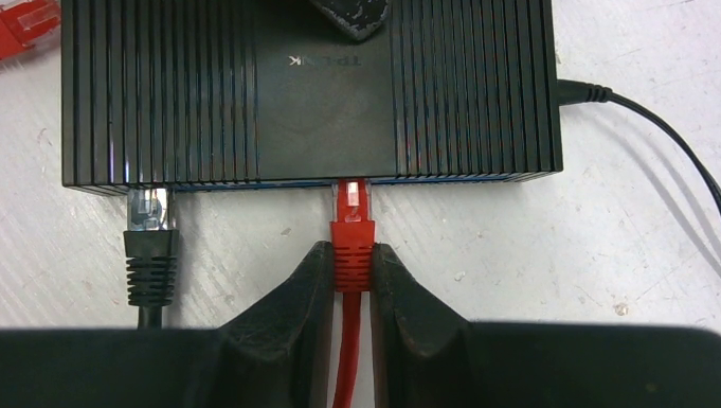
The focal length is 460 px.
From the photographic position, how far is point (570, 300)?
0.162 meters

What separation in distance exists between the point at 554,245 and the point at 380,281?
84 mm

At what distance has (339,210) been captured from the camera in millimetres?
139

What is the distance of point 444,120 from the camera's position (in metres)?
0.132

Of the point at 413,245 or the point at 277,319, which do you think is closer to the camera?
the point at 277,319

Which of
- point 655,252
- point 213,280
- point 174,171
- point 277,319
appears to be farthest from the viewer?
point 655,252

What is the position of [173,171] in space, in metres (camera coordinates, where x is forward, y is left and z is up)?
(0.123, 0.050, 0.009)

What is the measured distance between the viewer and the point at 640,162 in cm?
16.8

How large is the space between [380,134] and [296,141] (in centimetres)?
2.4

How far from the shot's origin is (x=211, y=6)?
12.6 cm

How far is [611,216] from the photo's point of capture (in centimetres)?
16.6

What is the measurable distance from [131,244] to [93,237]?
2.2 cm

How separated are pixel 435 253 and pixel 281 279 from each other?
52 mm

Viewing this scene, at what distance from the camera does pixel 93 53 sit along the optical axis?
0.123m

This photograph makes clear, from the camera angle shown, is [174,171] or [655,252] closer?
[174,171]

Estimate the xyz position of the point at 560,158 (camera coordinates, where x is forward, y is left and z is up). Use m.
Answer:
(0.136, -0.060, 0.014)

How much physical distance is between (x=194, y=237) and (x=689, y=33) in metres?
0.197

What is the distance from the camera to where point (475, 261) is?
159 mm

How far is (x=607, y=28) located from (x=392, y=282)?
0.443ft

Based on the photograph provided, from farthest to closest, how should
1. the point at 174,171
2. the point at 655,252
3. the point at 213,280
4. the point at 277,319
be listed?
the point at 655,252 > the point at 213,280 > the point at 174,171 > the point at 277,319

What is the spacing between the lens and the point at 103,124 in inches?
4.77

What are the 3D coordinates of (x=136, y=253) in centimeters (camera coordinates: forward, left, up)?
(13.0, 6.4, -1.4)

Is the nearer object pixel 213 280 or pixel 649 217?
pixel 213 280
